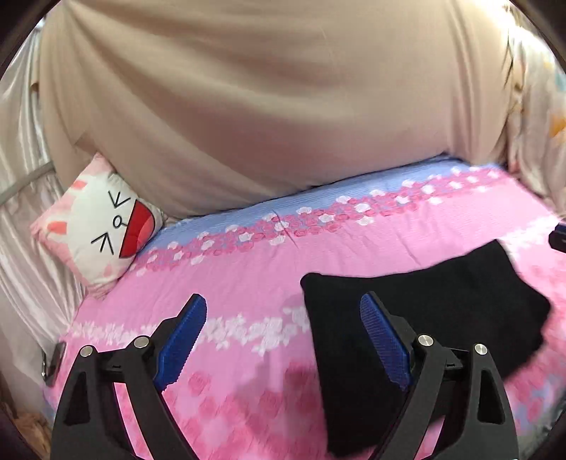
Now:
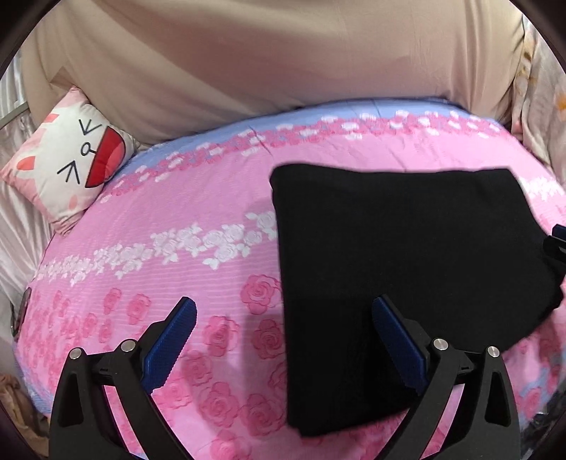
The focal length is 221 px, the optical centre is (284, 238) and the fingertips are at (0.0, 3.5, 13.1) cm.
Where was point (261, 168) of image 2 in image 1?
[290, 262]
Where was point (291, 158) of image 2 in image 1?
[314, 252]
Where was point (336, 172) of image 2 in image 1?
[352, 280]
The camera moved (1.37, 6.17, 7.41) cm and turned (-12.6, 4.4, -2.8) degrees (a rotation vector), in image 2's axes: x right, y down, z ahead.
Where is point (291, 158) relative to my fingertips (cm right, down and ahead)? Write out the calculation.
In image 1: (314, 252)
Lens distortion: too large to triangulate
Estimated depth ~ 33.6 cm
Right of the camera ~ 1.1 cm
Down from the camera ~ -12.7 cm
Offset = (right, down, depth) - fingertips = (1.1, -12.7, 33.6) - (0.0, 3.5, 13.1) = (1.1, -16.2, 20.5) cm
Between the fingers? no
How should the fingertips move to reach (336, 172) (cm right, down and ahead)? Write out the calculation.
In image 1: (352, 280)
Lens distortion: too large to triangulate
Estimated depth ~ 21.5 cm
Right of the camera ~ 5.4 cm
Down from the camera ~ -6.8 cm
Offset = (right, down, depth) - fingertips = (5.4, -6.8, 21.5) - (0.0, 3.5, 13.1) = (5.4, -10.3, 8.4) cm
Between the fingers? no
